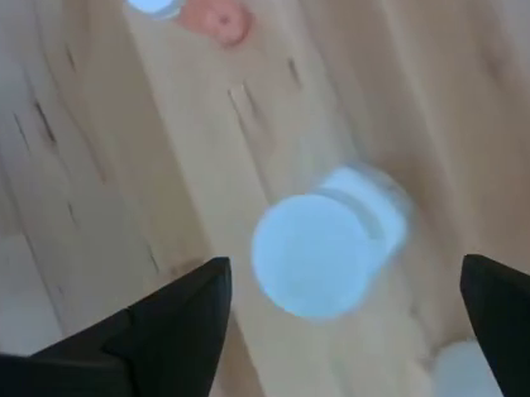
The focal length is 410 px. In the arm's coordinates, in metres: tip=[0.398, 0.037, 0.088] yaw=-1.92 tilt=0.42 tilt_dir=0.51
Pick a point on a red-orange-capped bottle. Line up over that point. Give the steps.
Red-orange-capped bottle: pixel (185, 1)
Spot straight below the gripper: (354, 267)
Error right in the picture: about -0.072 m
Error up in the picture: about 0.093 m
Picture right, in the arm's axes = (cos(yaw), sin(yaw)) = (cos(-1.92), sin(-1.92)) = (-0.342, -0.940)
Picture up, in the arm's axes = (-sin(yaw), cos(yaw)) = (0.940, -0.342)
Move = error right * picture right + error up * picture up = -0.072 * (-0.342, -0.940) + 0.093 * (0.940, -0.342) = (0.112, 0.036) m
New position = tip + move = (0.398, 0.037) + (0.112, 0.036) = (0.510, 0.073) m
Length of the move = sqrt(0.112^2 + 0.036^2) = 0.118 m
Lined up before the move (within 0.02 m)? 0.118 >= 0.02, so no
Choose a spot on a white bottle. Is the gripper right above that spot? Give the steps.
White bottle: pixel (324, 239)
Spot straight below the gripper: (354, 267)
Error right in the picture: about -0.009 m
Error up in the picture: about 0.007 m
Picture right, in the arm's axes = (cos(yaw), sin(yaw)) = (cos(-1.92), sin(-1.92)) = (-0.342, -0.940)
Picture up, in the arm's axes = (-sin(yaw), cos(yaw)) = (0.940, -0.342)
Move = error right * picture right + error up * picture up = -0.009 * (-0.342, -0.940) + 0.007 * (0.940, -0.342) = (0.010, 0.006) m
New position = tip + move = (0.398, 0.037) + (0.010, 0.006) = (0.408, 0.043) m
Length of the move = sqrt(0.010^2 + 0.006^2) = 0.012 m
Lined up (within 0.02 m)? 0.012 < 0.02, so yes
